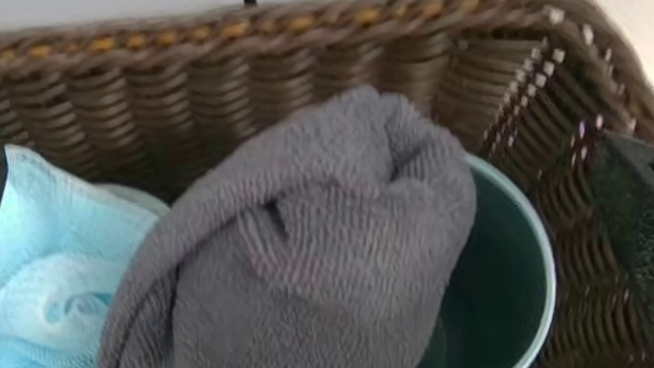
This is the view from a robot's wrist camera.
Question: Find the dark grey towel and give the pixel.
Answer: (269, 322)

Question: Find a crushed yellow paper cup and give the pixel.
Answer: Not found

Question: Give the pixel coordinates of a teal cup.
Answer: (500, 286)

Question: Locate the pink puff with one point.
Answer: Not found

